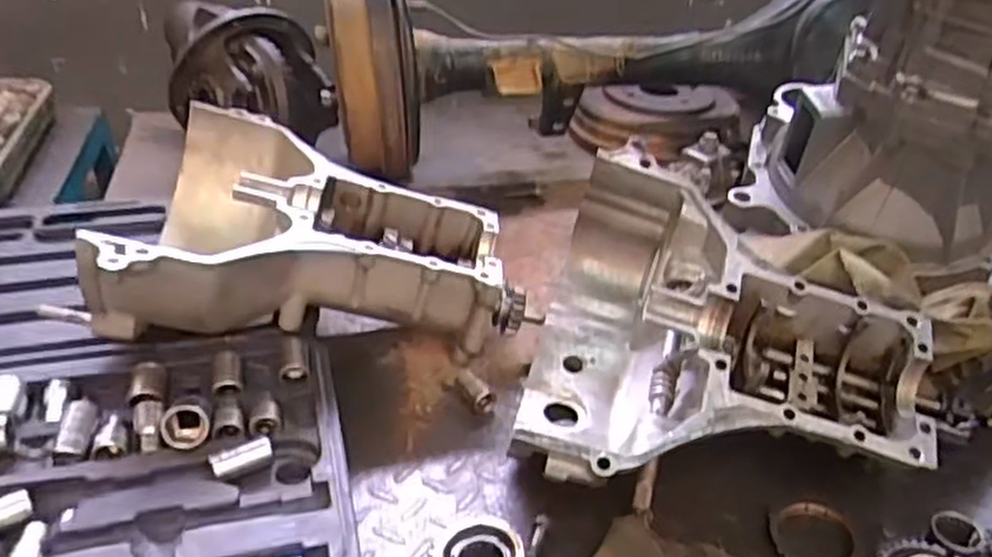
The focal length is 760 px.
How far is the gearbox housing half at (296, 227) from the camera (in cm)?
67.3
